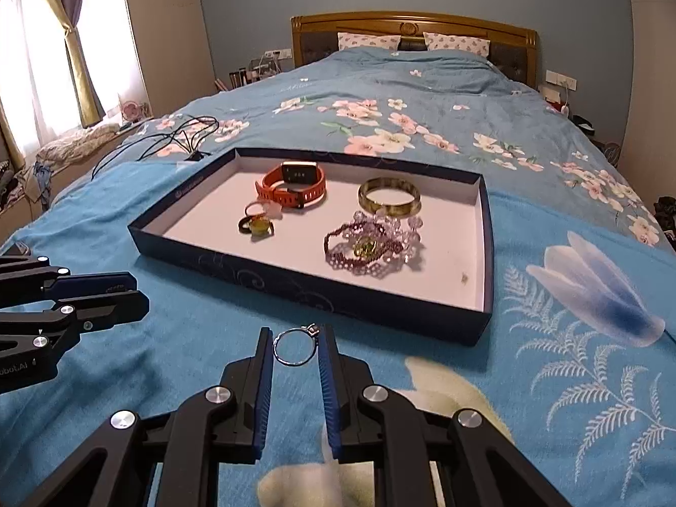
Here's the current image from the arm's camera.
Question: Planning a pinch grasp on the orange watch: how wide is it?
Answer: Something like 7.3 cm.

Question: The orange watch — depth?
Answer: 32.4 cm.

